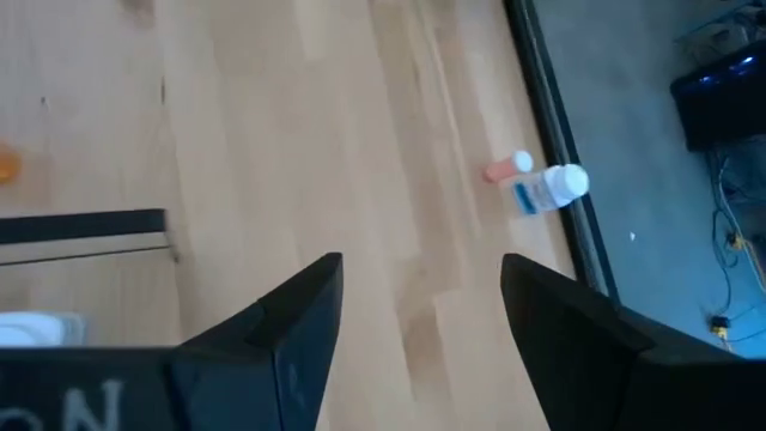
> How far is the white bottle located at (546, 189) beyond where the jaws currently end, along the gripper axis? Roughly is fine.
0.37 m.
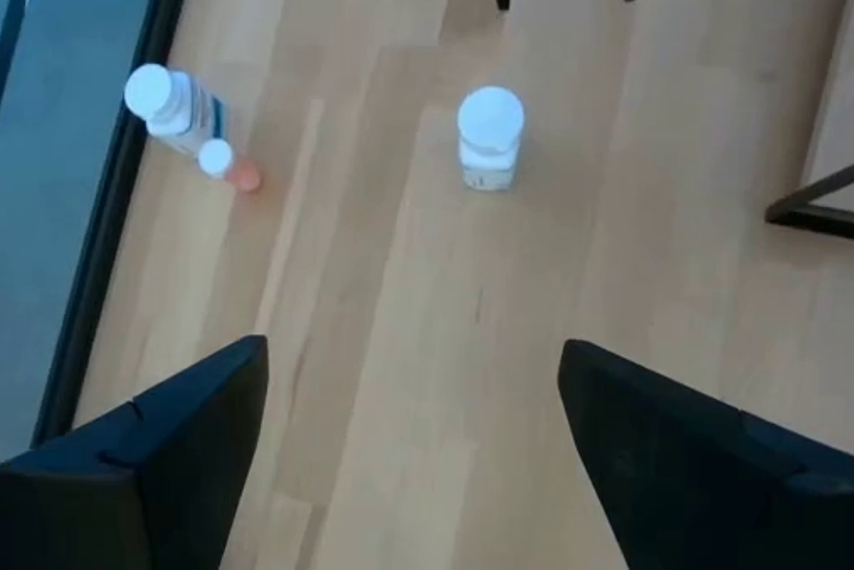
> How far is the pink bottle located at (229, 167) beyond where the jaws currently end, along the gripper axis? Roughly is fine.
0.30 m.
